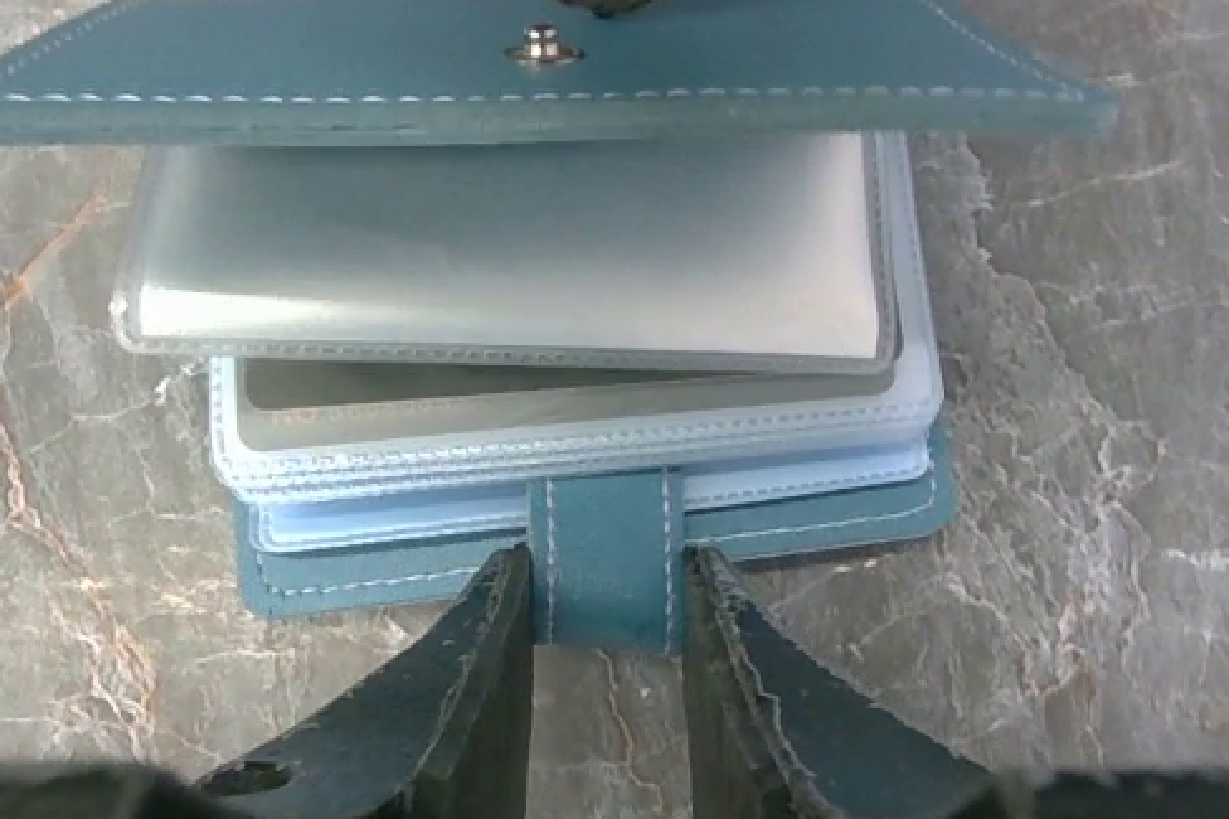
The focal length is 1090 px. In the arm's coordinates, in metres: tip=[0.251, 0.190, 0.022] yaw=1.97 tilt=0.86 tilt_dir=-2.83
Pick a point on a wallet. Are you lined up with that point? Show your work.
Wallet: at (525, 235)
Going straight down, the gripper lands at: (603, 562)
Error right in the picture ≈ -0.012 m
Error up in the picture ≈ 0.044 m
Picture right, in the arm's axes = (cos(yaw), sin(yaw)) = (cos(1.97), sin(1.97)) = (-0.389, 0.921)
Picture up, in the arm's axes = (-sin(yaw), cos(yaw)) = (-0.921, -0.389)
Move = error right × picture right + error up × picture up = -0.012 × (-0.389, 0.921) + 0.044 × (-0.921, -0.389) = (-0.036, -0.028) m
New position = tip + move = (0.251, 0.190) + (-0.036, -0.028) = (0.215, 0.162) m
Distance to move = √((-0.036)² + (-0.028)²) = 0.046 m
Lined up (within 0.02 m)? 0.046 ≥ 0.02, so no
